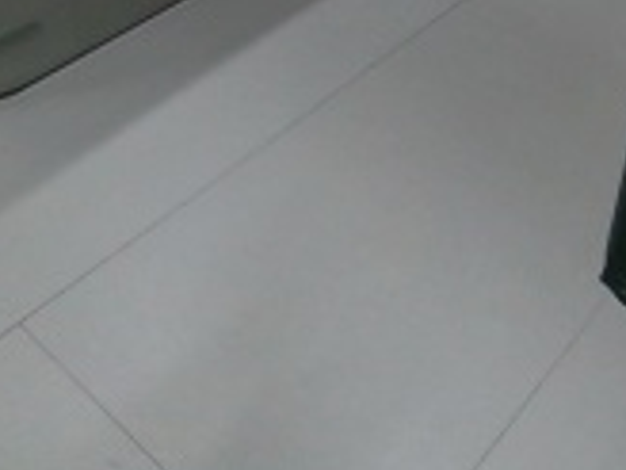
From the camera, how far is the surface at (288, 173)?
A: 10.9 centimeters B: 5.3 centimeters C: 22.3 centimeters
C: 22.3 centimeters
From the camera, how far is the surface at (89, 135)?
A: 14.7 centimeters B: 21.7 centimeters
B: 21.7 centimeters
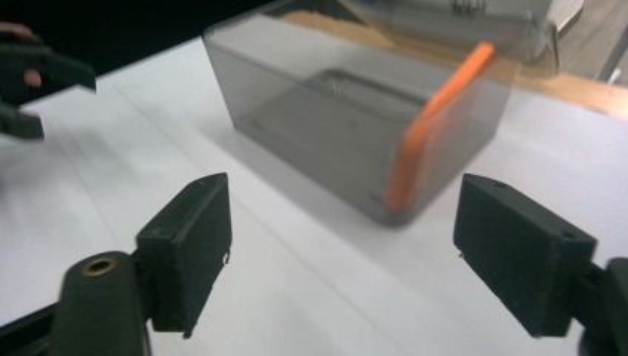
From the camera, how far is the box at (348, 117)?
A: 124.6 centimeters B: 19.4 centimeters C: 36.0 centimeters D: 67.0 centimeters
B: 19.4 centimeters
From the camera, how far is the surface at (624, 218)?
A: 41.2 centimeters B: 11.7 centimeters C: 22.0 centimeters
C: 22.0 centimeters
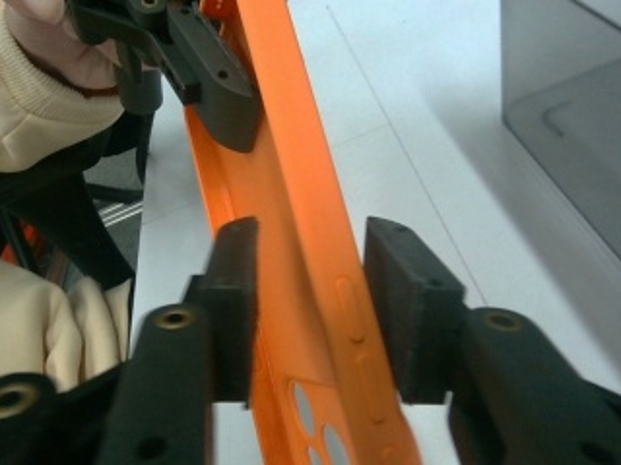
From the camera, how far is the surface at (587, 61)?
A: 29.0 centimeters B: 16.2 centimeters C: 52.1 centimeters
B: 16.2 centimeters
From the camera, how far is the box at (610, 126)?
A: 2.7 centimeters B: 16.6 centimeters C: 9.1 centimeters D: 5.0 centimeters
B: 16.6 centimeters
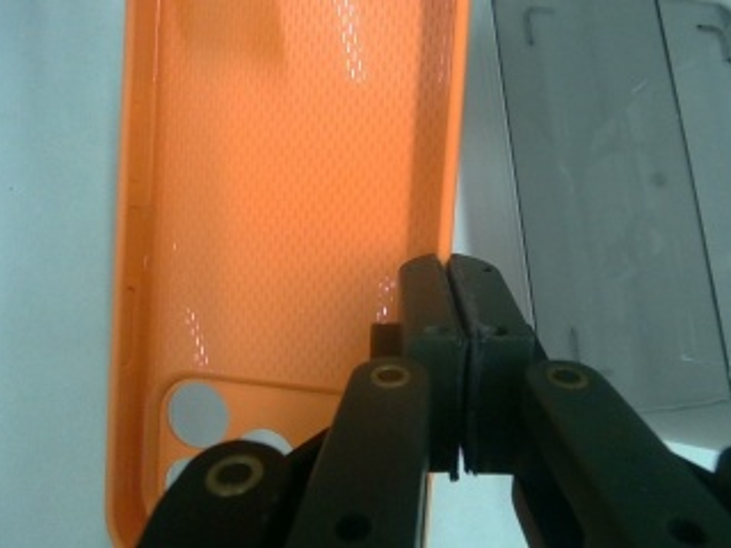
From the camera, how far is the case at (293, 215)?
A: 10.9 centimeters B: 99.9 centimeters C: 22.9 centimeters D: 47.8 centimeters
A: 10.9 centimeters
From the camera, how far is the surface at (627, 485)?
A: 5.0 centimeters B: 3.2 centimeters
A: 5.0 centimeters
